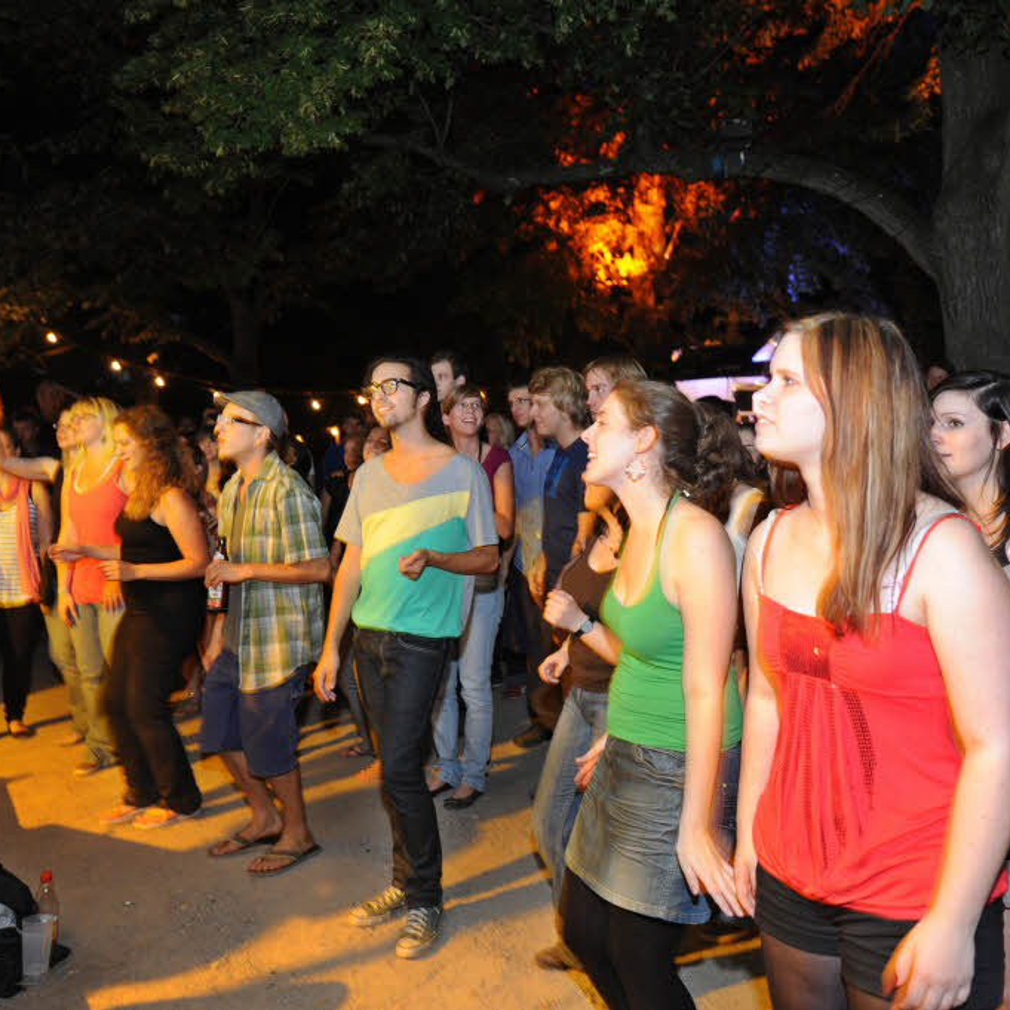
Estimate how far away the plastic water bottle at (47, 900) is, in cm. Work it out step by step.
Opposite edges: (47, 869), (54, 938)
Real span: about 26.7 cm
Span in the image = sqrt((54 - 47)^2 + (938 - 869)^2) = 69 px
Focal length: about 1120 px
Distance = focal length * real span / span in the image = 1120 * 26.7 / 69 = 433.4 cm
